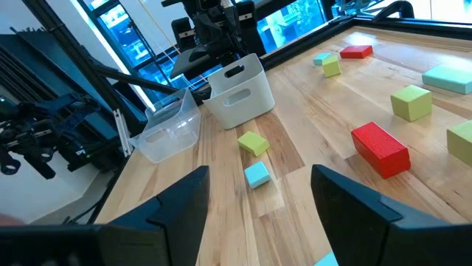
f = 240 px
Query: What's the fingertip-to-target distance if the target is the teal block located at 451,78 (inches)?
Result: Approximately 13.6 in.
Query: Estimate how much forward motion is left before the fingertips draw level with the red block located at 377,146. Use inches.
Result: Approximately 5.5 in.
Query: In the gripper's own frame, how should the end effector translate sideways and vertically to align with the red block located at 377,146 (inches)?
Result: Right by 5.4 in, down by 1.9 in.
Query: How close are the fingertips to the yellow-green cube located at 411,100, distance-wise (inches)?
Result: Approximately 10.8 in.
